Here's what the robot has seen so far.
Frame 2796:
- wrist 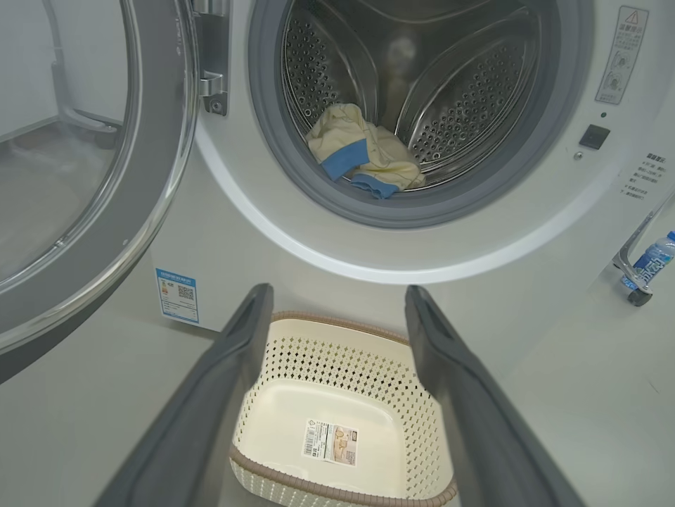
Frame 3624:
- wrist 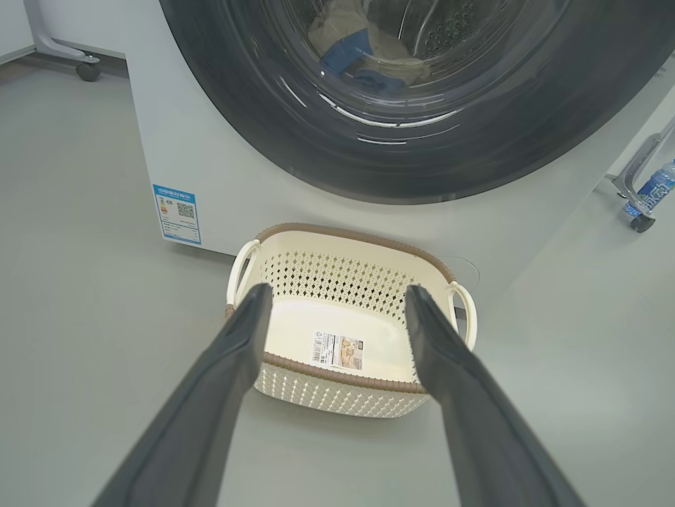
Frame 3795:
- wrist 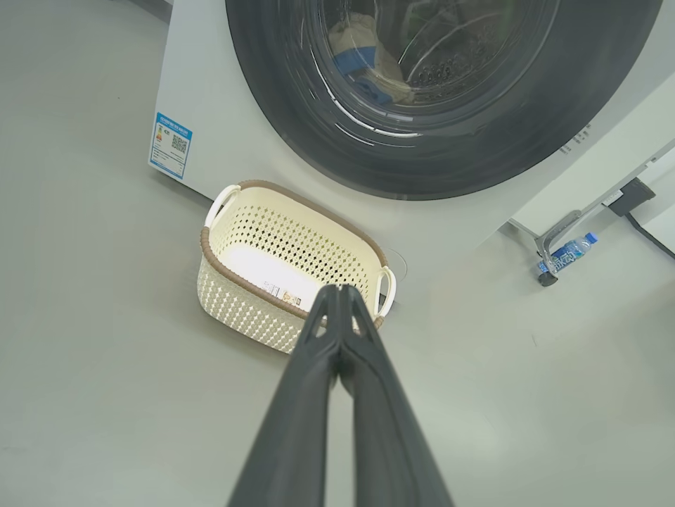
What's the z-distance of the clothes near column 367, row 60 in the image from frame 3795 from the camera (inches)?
22.1 in.

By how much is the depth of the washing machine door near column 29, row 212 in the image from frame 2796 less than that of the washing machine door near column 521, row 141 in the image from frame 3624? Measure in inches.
5.0 in.

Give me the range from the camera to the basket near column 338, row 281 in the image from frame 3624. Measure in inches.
22.9 in.

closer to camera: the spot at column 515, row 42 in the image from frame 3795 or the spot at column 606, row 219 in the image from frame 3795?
The spot at column 515, row 42 in the image from frame 3795.

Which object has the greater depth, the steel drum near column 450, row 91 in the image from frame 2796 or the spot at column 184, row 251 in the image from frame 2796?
The steel drum near column 450, row 91 in the image from frame 2796.

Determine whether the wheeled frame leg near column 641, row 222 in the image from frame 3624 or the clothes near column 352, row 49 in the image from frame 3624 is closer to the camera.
The clothes.

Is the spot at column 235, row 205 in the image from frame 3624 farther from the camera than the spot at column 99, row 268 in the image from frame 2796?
Yes.

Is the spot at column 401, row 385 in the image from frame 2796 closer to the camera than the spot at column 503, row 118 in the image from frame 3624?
No.

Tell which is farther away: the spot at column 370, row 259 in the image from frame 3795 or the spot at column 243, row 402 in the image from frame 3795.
The spot at column 370, row 259 in the image from frame 3795.

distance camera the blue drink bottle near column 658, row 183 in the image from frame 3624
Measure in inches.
41.9 in.

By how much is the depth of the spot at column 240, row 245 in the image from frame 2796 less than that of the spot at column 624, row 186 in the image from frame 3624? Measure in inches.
25.1 in.

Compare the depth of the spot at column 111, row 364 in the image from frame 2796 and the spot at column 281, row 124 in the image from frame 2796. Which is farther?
The spot at column 111, row 364 in the image from frame 2796.

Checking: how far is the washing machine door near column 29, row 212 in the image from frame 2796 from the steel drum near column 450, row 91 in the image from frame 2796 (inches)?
26.4 in.

